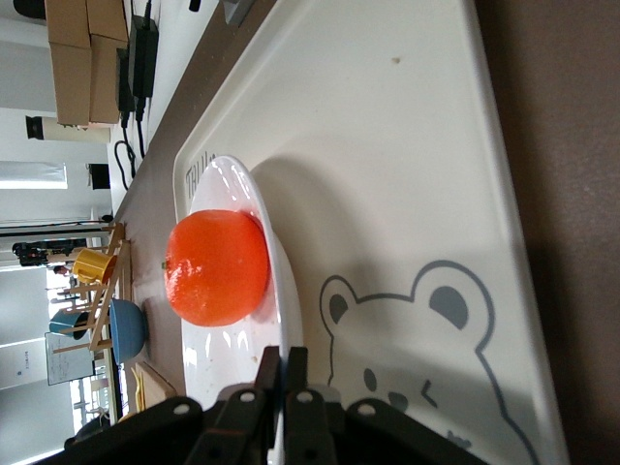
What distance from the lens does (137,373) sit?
2.615ft

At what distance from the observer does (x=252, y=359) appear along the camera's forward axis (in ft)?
0.871

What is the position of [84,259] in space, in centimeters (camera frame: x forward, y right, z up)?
(82.7, -50.6, -5.6)

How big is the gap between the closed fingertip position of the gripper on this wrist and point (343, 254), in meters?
0.061

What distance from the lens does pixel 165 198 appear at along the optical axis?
0.529 metres

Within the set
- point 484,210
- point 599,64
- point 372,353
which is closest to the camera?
point 599,64

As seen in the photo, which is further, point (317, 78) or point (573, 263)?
point (317, 78)

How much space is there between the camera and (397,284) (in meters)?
0.159

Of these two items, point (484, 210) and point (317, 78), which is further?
point (317, 78)

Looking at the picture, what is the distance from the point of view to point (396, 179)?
156mm

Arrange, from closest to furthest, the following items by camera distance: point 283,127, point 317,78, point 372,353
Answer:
1. point 372,353
2. point 317,78
3. point 283,127

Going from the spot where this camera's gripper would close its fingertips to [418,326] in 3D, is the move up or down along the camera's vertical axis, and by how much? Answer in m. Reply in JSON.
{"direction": "up", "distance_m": 0.023}

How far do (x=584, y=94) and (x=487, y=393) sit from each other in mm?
95

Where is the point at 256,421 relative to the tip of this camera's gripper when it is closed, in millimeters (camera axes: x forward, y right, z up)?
(-58, -5, 6)

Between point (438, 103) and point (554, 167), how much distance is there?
0.048 metres

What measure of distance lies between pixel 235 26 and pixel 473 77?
0.230 metres

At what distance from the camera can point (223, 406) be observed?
0.396 ft

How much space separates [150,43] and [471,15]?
1.770 feet

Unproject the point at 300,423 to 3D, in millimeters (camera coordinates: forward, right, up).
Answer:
(104, -3, -53)

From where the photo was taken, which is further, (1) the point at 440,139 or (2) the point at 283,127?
(2) the point at 283,127

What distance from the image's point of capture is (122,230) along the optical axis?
932 mm

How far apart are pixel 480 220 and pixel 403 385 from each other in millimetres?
79

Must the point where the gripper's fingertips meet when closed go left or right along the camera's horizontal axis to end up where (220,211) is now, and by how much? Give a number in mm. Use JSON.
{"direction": "left", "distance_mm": 47}

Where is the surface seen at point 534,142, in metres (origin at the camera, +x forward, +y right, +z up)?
(0.110, 0.066, 0.027)

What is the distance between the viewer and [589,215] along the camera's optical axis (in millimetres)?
98

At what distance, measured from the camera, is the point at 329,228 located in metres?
0.197
